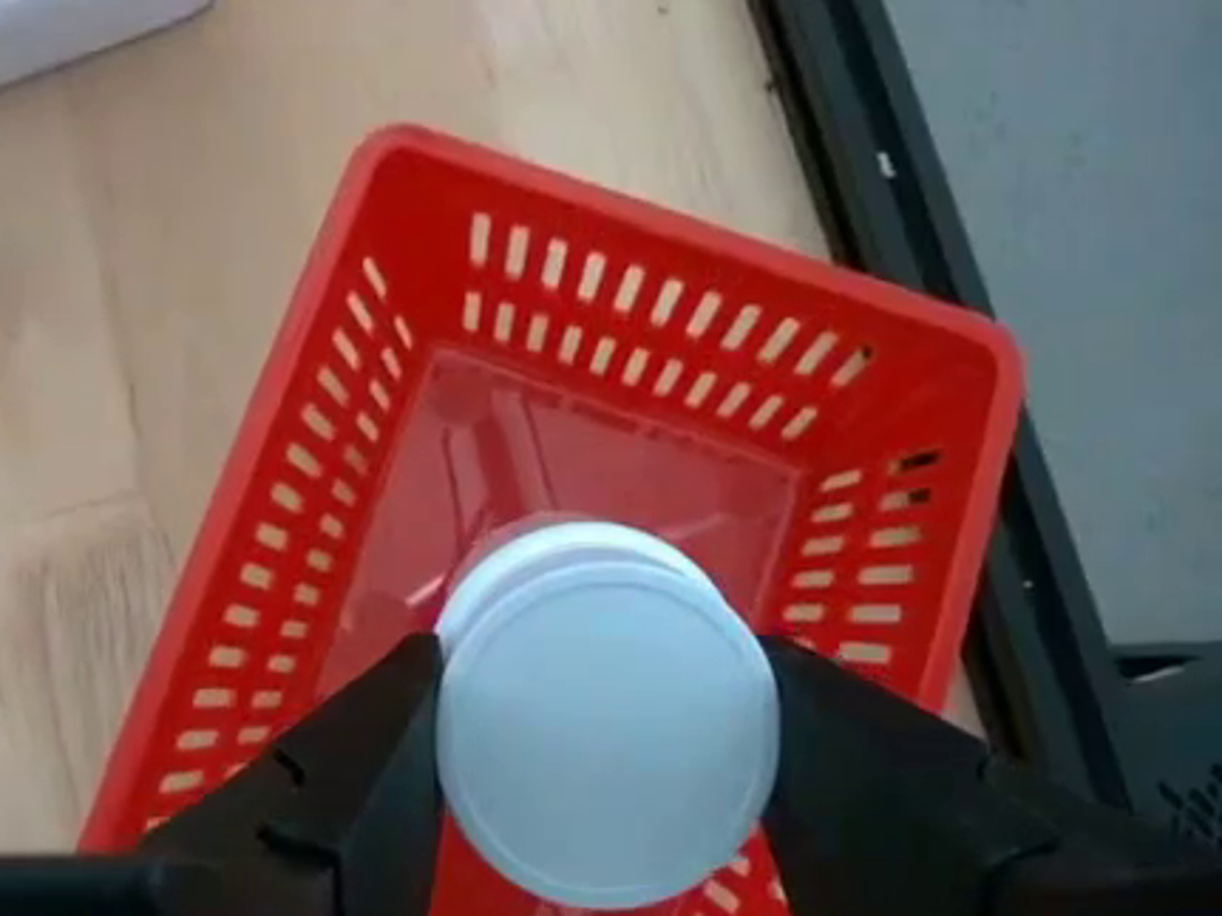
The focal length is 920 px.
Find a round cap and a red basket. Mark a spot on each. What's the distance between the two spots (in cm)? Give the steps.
Round cap: pixel (608, 690), depth ≈ 8.7 cm
Red basket: pixel (559, 353), depth ≈ 18.6 cm
Gap in the image plane ≈ 4.9 cm
Depth gap = 18.6 - 8.7 = 9.9 cm
Straight-line distance = √(gap in the image plane² + depth gap²) = √(4.9² + 9.9²) = 11.0 cm
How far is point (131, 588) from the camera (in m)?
0.188
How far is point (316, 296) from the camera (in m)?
0.138
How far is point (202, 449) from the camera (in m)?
0.193
